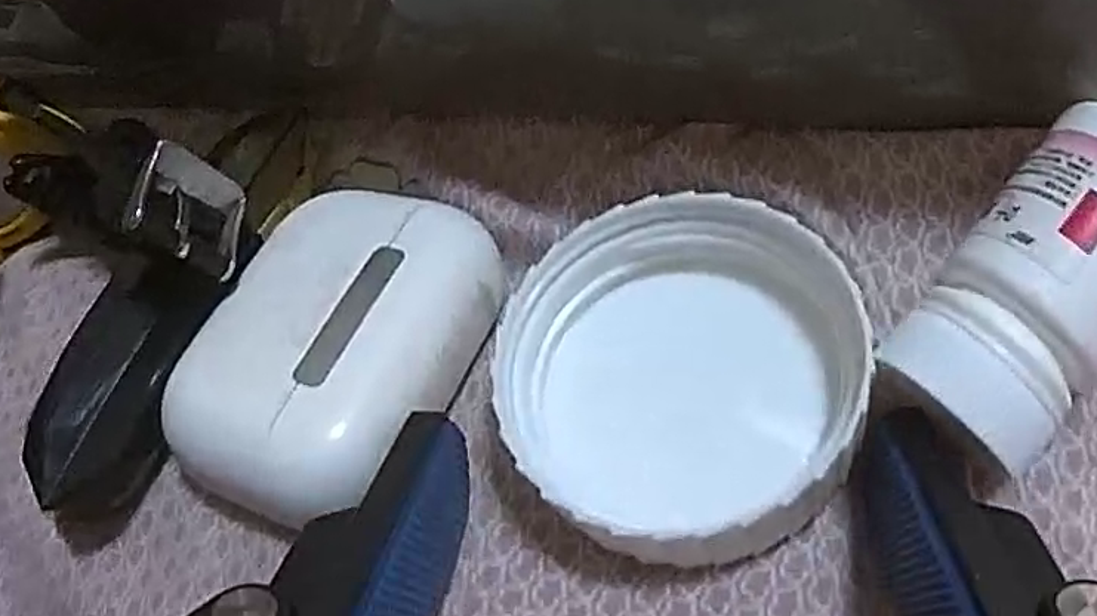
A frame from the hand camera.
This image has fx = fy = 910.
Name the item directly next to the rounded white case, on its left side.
A black object with a metal clip
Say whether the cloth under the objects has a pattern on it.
Yes, it is patterned.
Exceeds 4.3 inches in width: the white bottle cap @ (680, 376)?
No
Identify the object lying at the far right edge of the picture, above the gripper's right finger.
It is a white bottle with a label and a white cap.
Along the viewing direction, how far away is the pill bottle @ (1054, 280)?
4.0 inches
